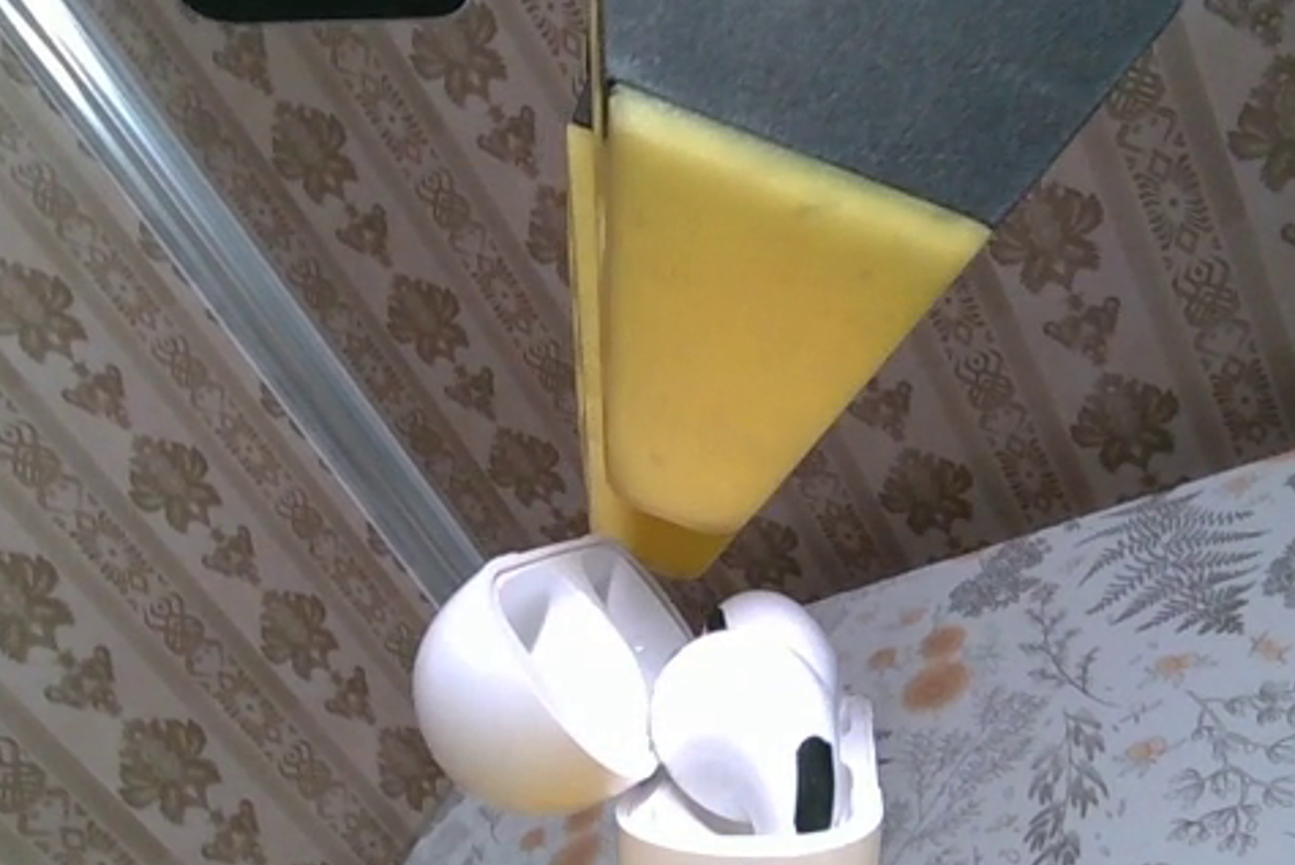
1. Measured against the white earbud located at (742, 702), does the lid sit left or right in the frame?
left
2. If the gripper fingers can only open to 3 centimeters, is the lid narrow enough to fit between them? Reply YES or NO.
YES
